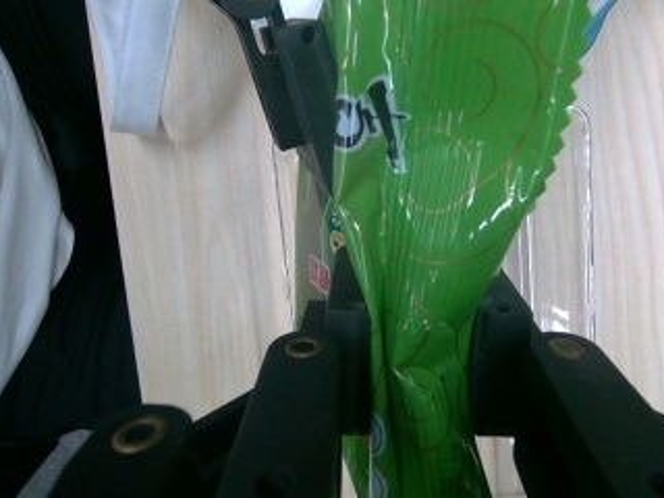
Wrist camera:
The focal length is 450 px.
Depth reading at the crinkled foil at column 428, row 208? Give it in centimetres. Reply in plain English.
Estimated at 7.2 cm.

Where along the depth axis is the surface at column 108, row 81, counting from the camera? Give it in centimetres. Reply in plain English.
The surface at column 108, row 81 sits about 29.7 cm away.

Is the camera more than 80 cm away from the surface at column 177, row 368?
no

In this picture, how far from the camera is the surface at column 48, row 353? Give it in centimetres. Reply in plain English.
40.5 cm or so.

